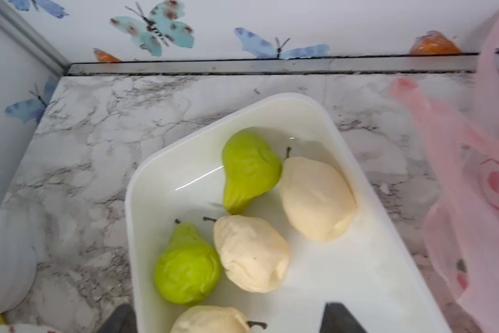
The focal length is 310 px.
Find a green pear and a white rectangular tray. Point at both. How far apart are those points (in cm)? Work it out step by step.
Green pear: pixel (252, 163), depth ≈ 33.8 cm
White rectangular tray: pixel (359, 270), depth ≈ 31.5 cm
Offset across the image ≈ 14.7 cm
Depth offset = 33.8 - 31.5 = 2.3 cm
Total distance = √(offset across the image² + depth offset²) = √(14.7² + 2.3²) = 14.9 cm
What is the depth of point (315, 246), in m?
0.338
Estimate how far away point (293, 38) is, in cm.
44.1
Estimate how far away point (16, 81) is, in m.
0.588
